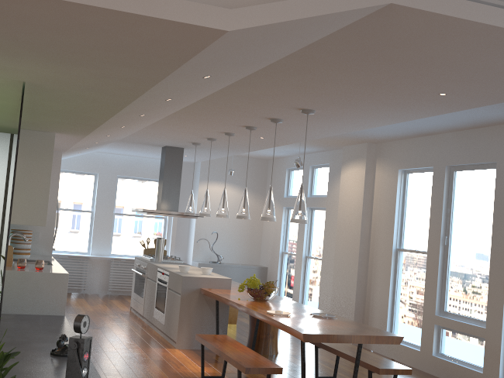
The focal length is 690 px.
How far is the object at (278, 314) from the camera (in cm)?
620.5
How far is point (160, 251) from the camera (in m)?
9.682
